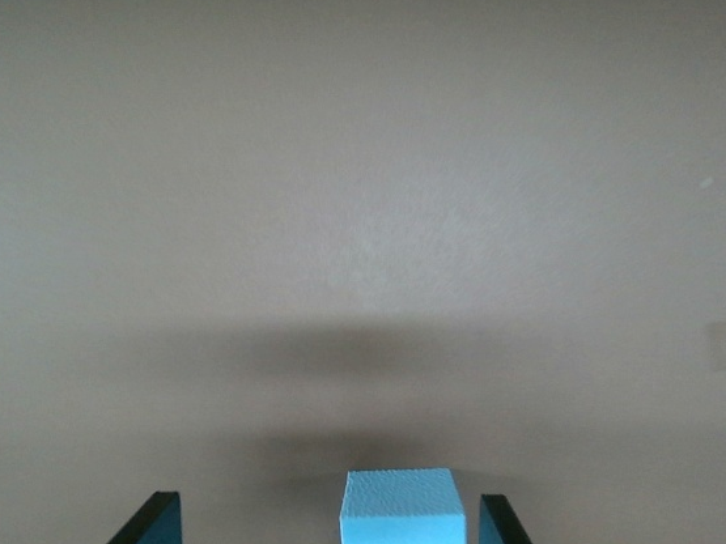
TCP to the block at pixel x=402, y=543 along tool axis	2.7 in
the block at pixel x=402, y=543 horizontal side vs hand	right
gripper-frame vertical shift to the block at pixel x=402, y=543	2.1 in down
